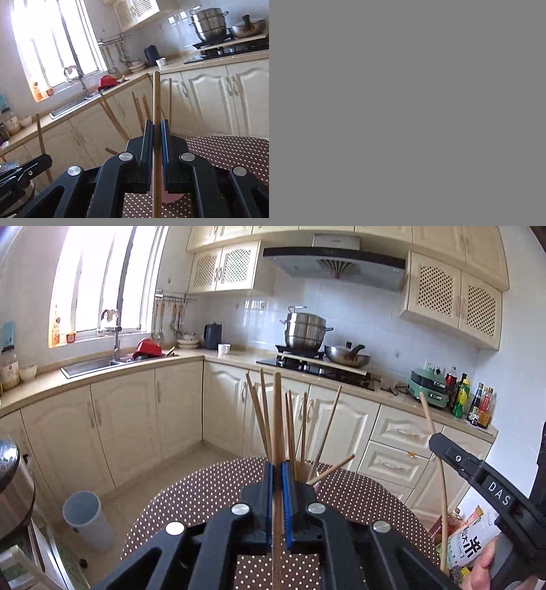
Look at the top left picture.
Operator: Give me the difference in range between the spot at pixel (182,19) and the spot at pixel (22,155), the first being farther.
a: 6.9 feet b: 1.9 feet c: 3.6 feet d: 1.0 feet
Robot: b
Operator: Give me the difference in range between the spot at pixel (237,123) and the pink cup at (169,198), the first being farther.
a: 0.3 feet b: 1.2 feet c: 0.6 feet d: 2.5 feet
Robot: d
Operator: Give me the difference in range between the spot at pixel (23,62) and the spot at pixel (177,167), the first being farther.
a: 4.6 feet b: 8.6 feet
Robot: a
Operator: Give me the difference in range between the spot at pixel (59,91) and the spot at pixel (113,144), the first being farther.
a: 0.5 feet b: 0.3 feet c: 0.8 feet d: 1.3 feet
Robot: c
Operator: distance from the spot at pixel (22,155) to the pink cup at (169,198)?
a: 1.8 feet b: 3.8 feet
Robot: b
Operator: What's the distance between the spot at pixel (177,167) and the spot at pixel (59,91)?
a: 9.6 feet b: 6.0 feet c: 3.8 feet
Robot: b
